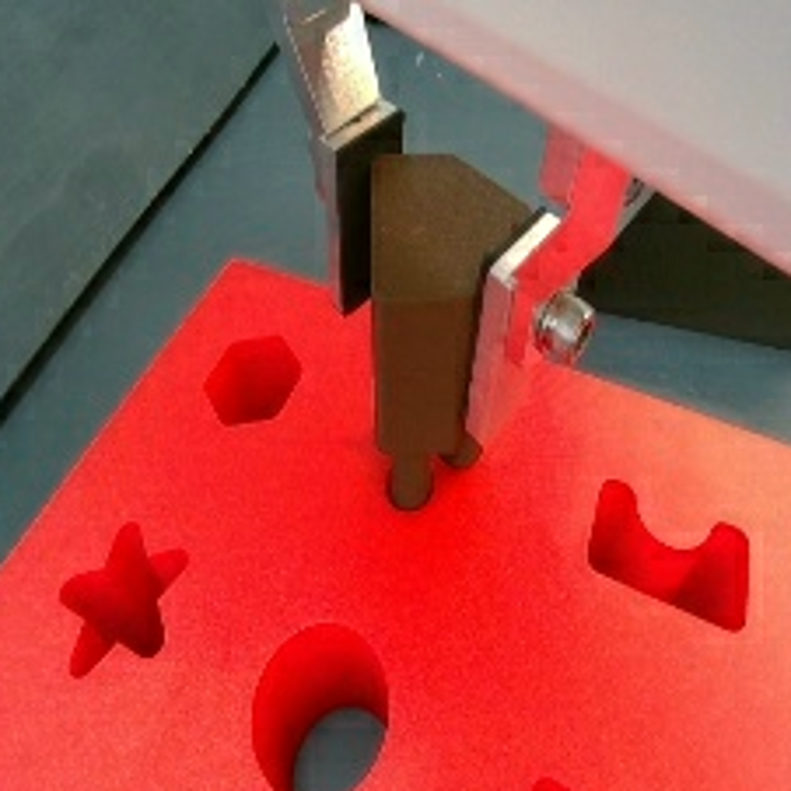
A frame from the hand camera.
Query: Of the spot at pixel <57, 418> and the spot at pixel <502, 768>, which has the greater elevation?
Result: the spot at pixel <502, 768>
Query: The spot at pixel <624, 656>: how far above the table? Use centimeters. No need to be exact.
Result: ~5 centimeters
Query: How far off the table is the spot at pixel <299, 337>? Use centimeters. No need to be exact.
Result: ~5 centimeters
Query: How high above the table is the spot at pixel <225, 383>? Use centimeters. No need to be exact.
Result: ~4 centimeters
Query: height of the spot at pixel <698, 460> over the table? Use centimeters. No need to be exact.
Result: ~5 centimeters
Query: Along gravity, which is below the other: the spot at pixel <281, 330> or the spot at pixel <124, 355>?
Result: the spot at pixel <124, 355>
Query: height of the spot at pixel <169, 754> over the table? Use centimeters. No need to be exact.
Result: ~5 centimeters
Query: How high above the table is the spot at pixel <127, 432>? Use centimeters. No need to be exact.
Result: ~5 centimeters
